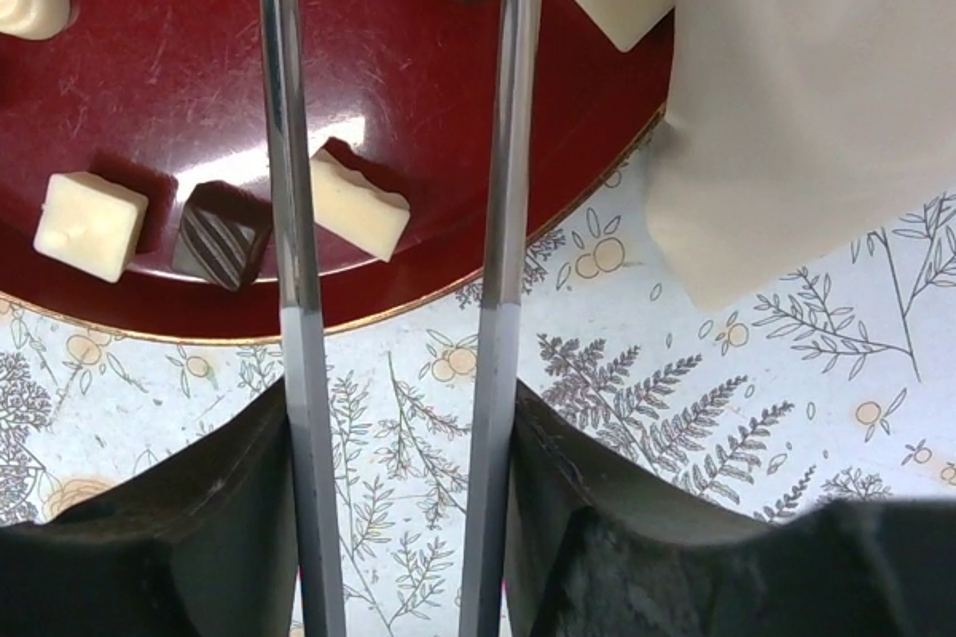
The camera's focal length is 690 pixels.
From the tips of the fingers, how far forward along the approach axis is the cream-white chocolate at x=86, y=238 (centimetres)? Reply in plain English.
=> Moving straight along its axis, the tool tip reaches the level of the cream-white chocolate at x=86, y=238 after 6.4 centimeters.
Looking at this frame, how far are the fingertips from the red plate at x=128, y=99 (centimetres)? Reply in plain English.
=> Distance from the claw tips to the red plate is estimated at 12.7 centimeters.
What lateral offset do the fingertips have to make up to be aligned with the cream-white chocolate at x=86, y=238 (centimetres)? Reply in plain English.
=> In the left-right direction, the cream-white chocolate at x=86, y=238 is displaced from the claw by 9.5 centimeters to the left.
